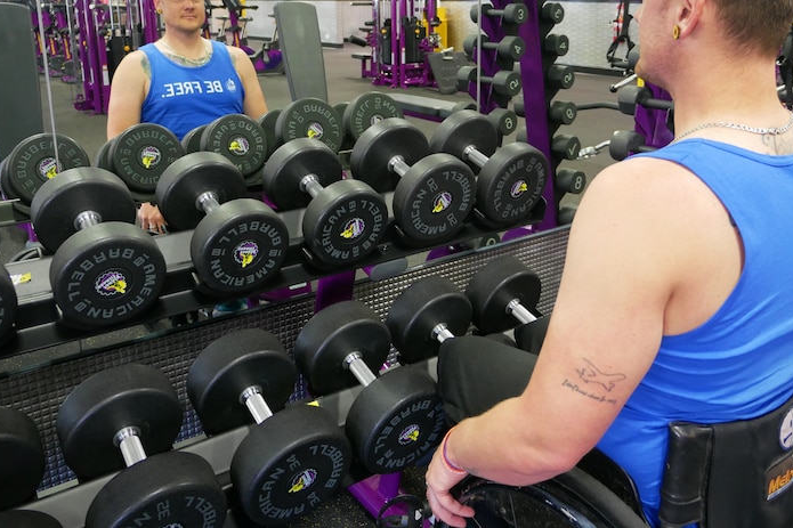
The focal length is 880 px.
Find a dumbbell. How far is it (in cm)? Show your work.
Pixel: (381, 398)
Edge pixels: (320, 311), (422, 457)
Apparent size = sqrt((422 - 320)**2 + (457 - 311)**2) = 178 px
Physical size ~ 28.9 cm
Distance from the camera = focal length * physical size / apparent size = 880 * 28.9 / 178 = 142.9 cm
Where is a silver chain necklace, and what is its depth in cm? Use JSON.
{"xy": [741, 128], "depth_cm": 101.1}
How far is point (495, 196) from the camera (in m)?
1.715
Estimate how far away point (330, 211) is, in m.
1.508
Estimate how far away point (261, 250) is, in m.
1.475
